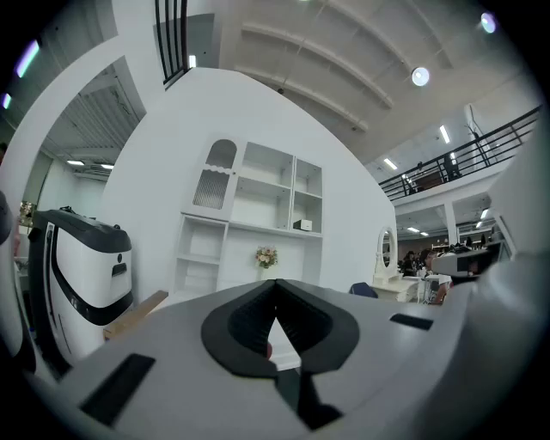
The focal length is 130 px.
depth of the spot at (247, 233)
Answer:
I'd say 1.014m.
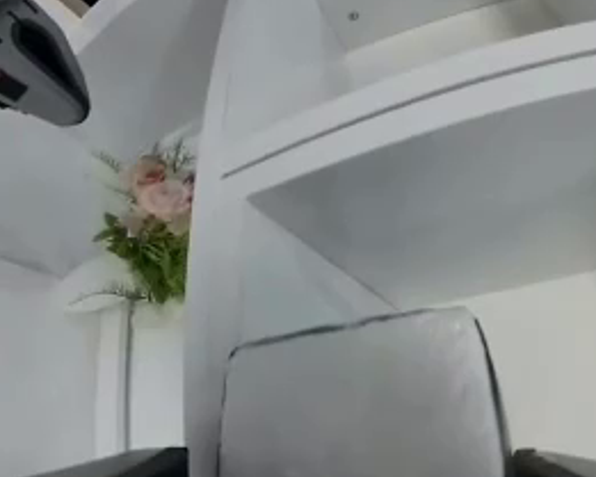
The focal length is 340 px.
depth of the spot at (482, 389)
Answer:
I'd say 0.059m.
